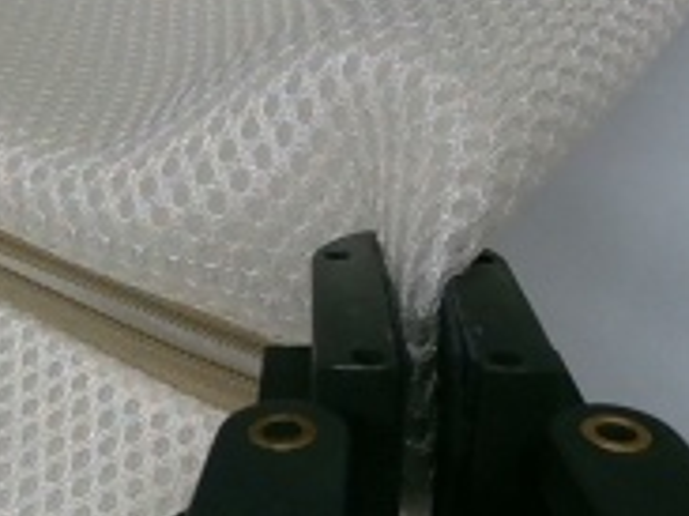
> distance from camera to the bag at column 99, row 50, in cm?
Roughly 17.6 cm.
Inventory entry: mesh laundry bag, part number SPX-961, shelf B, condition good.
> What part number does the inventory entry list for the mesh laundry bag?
The listed part number is SPX-961.
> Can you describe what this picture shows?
A black two-jawed gripper is pinching a fold of white mesh fabric that has a beige zipper running along it, with a plain greyish surface behind.
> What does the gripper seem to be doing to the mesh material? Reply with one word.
Grasping
> Order the point at column 442, row 314 and the point at column 649, row 310 by distance to the camera: which is closest?
That would be the point at column 442, row 314.
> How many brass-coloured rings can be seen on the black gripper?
Two brass-coloured rings
> Which one is less deep in the scene, the point at column 65, row 423 or the point at column 446, row 401?
The point at column 446, row 401 is nearer the lens.
> Where along the depth axis is the point at column 239, row 16, counting from the camera, in cm?
Somewhere near 18.6 cm.
